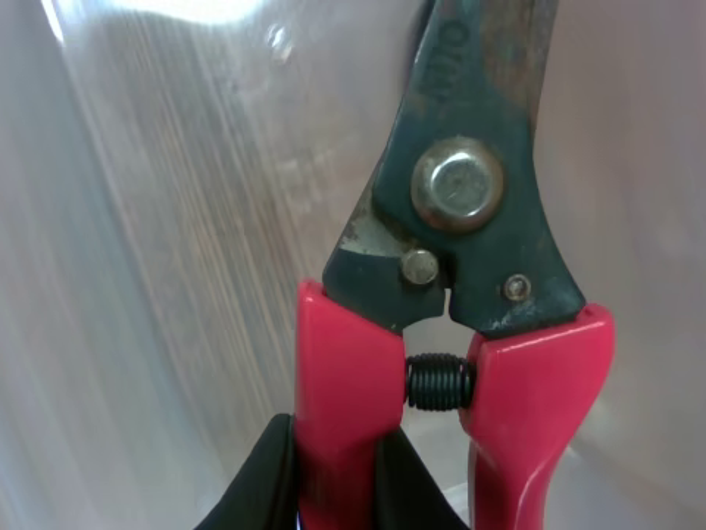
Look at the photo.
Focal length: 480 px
Relative to the camera, the surface at (659, 482) sits at a depth of 9.5 inches.
In this image, the depth of the surface at (521, 153) is roughly 2.9 inches.
The estimated depth of the surface at (615, 27) from the camera is 8.3 inches.
Comparing the surface at (515, 371) with the surface at (91, 206), the object at greater depth is the surface at (91, 206).
From the viewpoint of this photo, the surface at (289, 102) is 7.6 inches away.
From the lens, the surface at (655, 93) is about 8.6 inches away.
